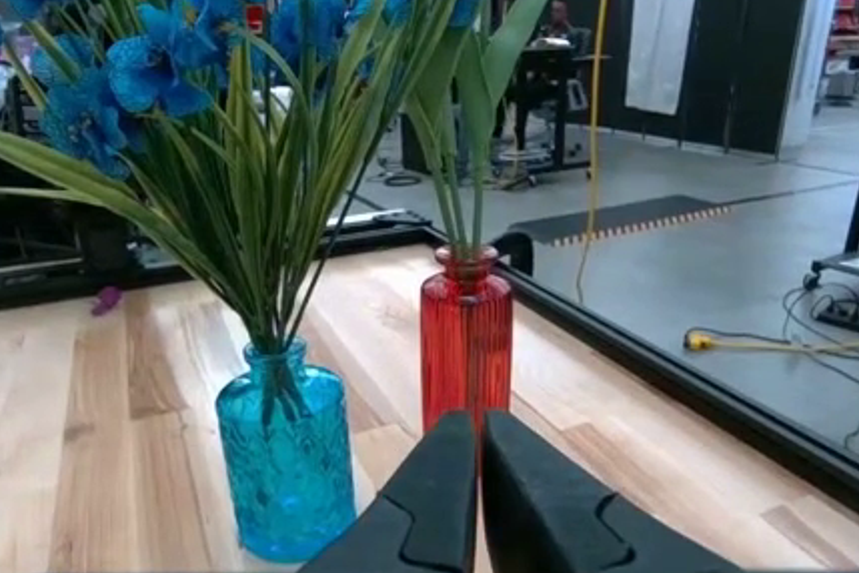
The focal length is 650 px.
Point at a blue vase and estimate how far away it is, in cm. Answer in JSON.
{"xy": [285, 457], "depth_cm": 31.1}
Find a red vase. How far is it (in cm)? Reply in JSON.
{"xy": [465, 347], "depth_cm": 35.9}
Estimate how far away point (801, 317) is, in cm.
272.9
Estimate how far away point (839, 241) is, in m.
3.52
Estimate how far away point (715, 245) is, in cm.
356.7
